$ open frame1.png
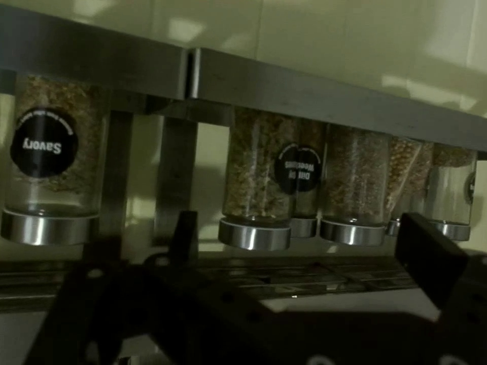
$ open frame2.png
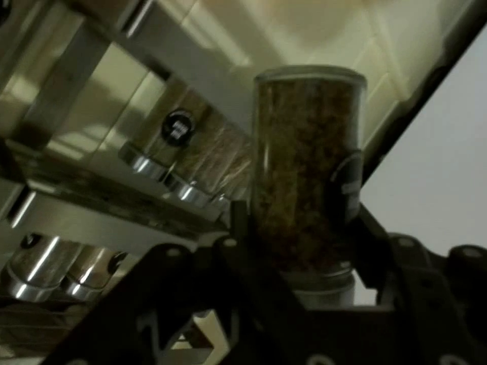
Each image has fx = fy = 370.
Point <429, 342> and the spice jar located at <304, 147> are 75 millimeters apart.
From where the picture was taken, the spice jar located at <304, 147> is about 135 millimeters away.
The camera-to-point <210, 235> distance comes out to 429 millimeters.
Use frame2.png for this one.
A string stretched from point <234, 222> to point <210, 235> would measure 293 millimeters.
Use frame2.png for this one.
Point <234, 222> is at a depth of 142 millimeters.
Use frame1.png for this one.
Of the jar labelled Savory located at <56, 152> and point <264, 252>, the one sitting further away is point <264, 252>.
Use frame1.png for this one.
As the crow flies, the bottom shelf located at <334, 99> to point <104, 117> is 130 millimeters.
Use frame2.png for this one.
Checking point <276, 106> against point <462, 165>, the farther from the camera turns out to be point <462, 165>.
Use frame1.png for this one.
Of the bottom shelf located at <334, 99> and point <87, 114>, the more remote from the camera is the bottom shelf located at <334, 99>.
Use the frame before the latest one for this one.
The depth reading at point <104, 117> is 185 millimeters.
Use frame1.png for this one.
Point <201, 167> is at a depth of 277 millimeters.
